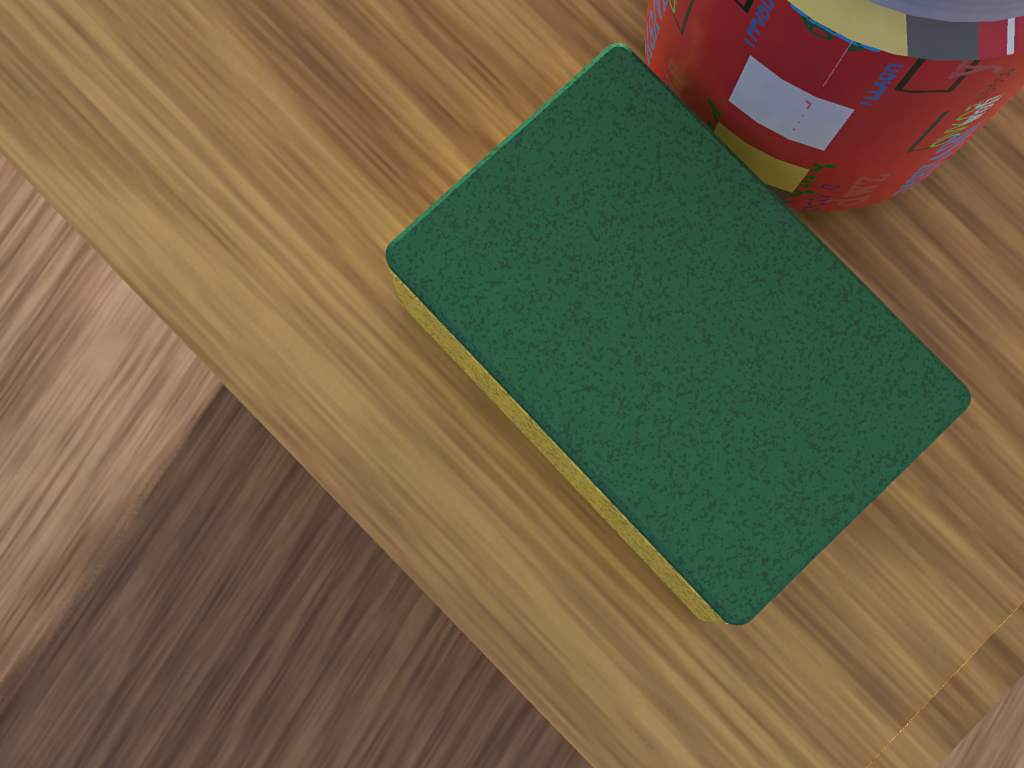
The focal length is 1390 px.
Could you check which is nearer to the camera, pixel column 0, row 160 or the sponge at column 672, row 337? the sponge at column 672, row 337
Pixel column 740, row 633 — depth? 0.271 m
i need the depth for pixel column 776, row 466 0.237 m
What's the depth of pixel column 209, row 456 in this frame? 0.834 m
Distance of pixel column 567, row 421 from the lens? 0.238 m
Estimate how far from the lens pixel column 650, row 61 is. 0.276 m
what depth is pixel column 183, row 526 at 0.828 m
